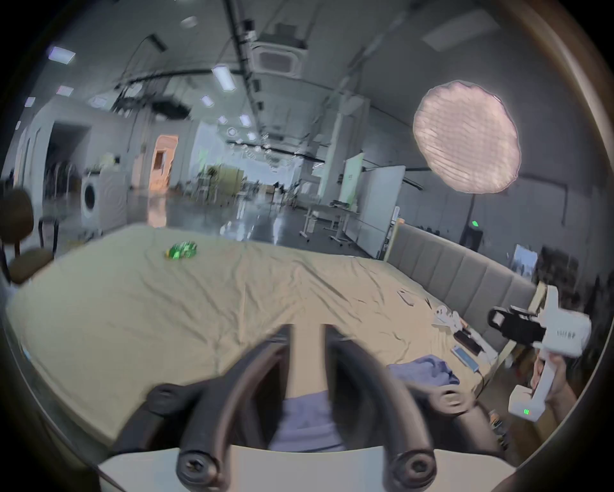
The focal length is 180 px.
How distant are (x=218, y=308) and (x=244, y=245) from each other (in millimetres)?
606

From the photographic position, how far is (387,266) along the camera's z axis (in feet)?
4.32

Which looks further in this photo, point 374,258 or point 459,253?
point 374,258

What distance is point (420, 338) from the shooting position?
55.1cm

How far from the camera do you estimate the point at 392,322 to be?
631mm

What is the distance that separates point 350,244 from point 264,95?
6.90m

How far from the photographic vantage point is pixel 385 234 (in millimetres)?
2973

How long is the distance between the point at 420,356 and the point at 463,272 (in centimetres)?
62.5

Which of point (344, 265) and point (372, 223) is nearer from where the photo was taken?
point (344, 265)

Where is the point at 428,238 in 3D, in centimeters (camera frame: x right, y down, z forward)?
(81.2, -5.4, 105.3)

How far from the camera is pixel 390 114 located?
560.7cm

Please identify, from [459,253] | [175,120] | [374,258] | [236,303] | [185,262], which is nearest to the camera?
[236,303]

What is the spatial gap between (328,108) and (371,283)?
7410 millimetres

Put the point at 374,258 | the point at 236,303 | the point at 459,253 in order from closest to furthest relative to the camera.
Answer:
1. the point at 236,303
2. the point at 459,253
3. the point at 374,258

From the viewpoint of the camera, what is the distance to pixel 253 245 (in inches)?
43.26

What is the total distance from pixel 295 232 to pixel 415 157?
730.5cm

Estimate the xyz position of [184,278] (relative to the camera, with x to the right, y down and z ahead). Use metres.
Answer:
(-0.449, 0.115, 0.565)

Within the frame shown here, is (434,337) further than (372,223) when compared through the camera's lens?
No

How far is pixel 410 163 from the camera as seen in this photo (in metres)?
7.20

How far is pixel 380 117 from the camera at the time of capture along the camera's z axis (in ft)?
19.74

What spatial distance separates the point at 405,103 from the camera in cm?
446.4

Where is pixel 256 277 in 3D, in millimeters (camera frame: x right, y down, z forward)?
(-210, 127, 726)

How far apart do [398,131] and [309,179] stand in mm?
4680
